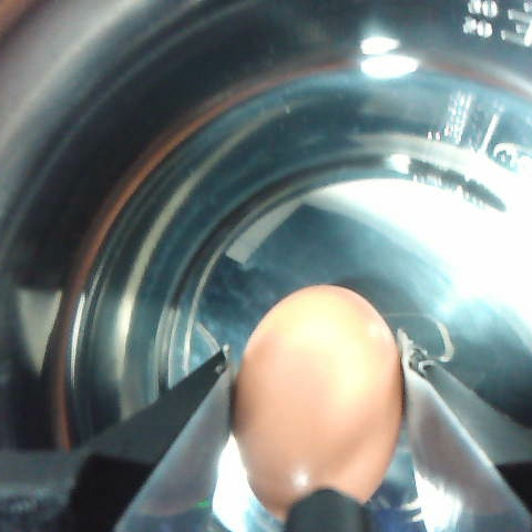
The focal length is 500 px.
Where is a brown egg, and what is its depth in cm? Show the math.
Pixel: (318, 399)
Edges: (234, 415), (401, 380)
Apparent span = sqrt((401 - 234)^2 + (415 - 380)^2) = 171 px
Physical span ≈ 4.0 cm
Depth = focal length * physical span / apparent span = 500 * 4.0 / 171 = 11.7 cm
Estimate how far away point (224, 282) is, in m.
0.164
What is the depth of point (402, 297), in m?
0.166
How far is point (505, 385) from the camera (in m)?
0.156
